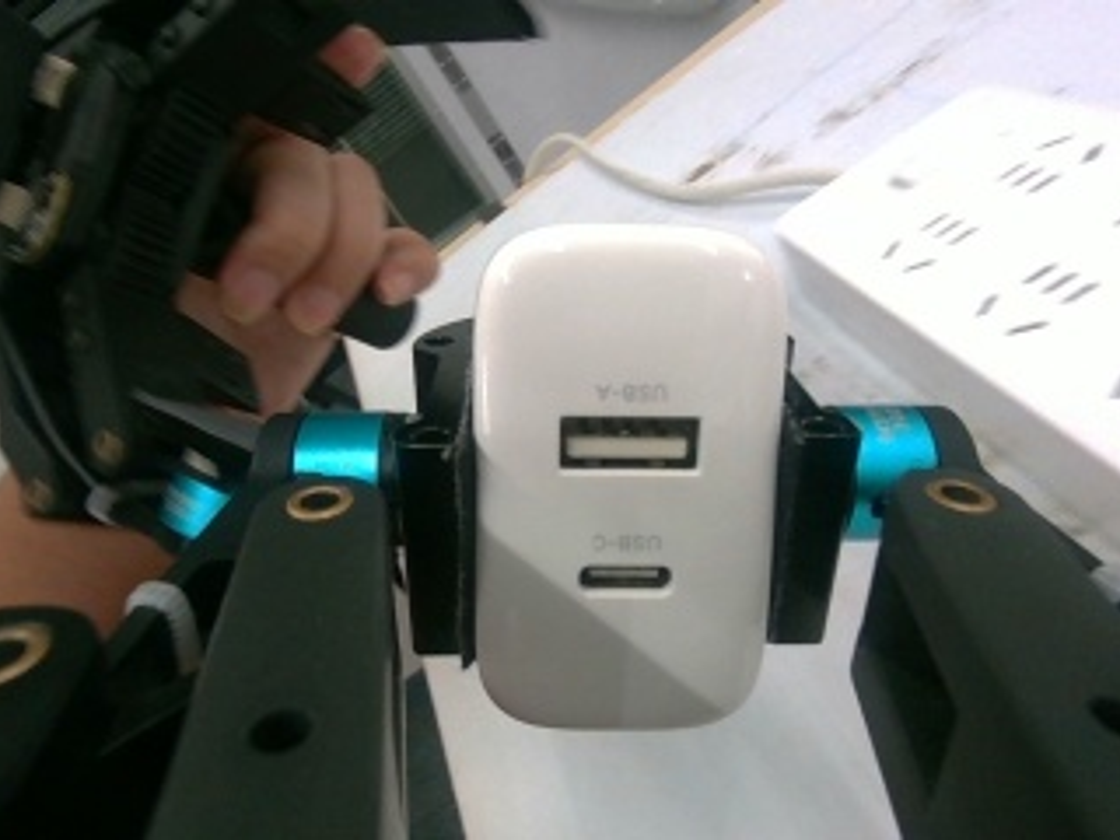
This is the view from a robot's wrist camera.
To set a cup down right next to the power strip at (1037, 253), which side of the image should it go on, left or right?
Right

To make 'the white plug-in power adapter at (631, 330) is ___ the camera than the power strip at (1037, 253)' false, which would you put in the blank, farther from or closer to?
Farther from

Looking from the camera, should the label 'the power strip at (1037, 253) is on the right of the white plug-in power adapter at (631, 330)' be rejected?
No

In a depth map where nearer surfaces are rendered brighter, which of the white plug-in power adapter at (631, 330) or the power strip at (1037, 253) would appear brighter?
The white plug-in power adapter

